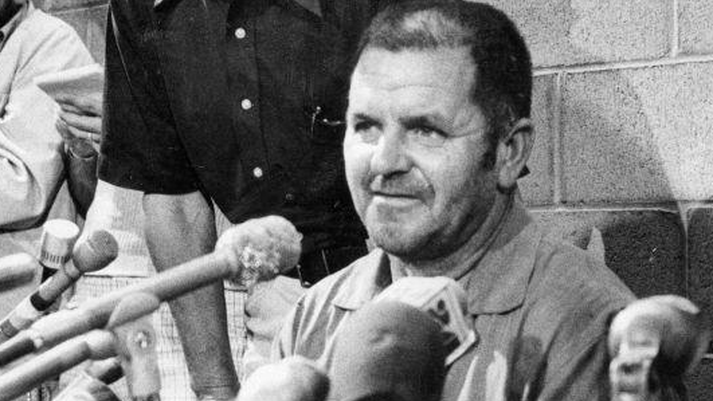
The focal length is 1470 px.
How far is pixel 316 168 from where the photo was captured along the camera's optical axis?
2.64m

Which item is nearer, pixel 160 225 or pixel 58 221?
pixel 58 221

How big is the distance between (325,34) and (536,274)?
85 cm

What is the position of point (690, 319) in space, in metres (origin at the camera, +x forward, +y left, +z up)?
(1.08, -0.25, -0.09)

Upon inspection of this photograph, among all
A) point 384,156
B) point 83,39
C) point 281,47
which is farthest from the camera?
point 83,39

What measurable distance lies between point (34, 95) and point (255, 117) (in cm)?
110

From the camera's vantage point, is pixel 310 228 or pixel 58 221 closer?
pixel 58 221

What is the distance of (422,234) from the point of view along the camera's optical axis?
1941 millimetres

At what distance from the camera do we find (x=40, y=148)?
3.56 meters

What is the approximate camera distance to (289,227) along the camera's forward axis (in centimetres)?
177

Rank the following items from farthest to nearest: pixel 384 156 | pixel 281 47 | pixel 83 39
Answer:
pixel 83 39 > pixel 281 47 > pixel 384 156

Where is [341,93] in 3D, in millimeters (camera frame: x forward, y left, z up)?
(2606, 26, 190)

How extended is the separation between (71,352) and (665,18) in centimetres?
161

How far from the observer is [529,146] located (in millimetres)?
2024

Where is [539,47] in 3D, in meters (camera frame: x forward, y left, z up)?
(2.98, -0.37, 0.31)

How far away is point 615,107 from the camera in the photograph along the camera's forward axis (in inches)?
112

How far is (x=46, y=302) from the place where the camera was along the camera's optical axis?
195 centimetres

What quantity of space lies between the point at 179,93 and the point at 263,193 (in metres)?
0.25

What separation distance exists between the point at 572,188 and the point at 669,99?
0.28 meters

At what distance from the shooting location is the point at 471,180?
1.95 m

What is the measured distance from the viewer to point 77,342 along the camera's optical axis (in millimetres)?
1519

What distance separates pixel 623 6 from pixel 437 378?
6.03 ft

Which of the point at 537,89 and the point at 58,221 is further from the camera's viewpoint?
the point at 537,89
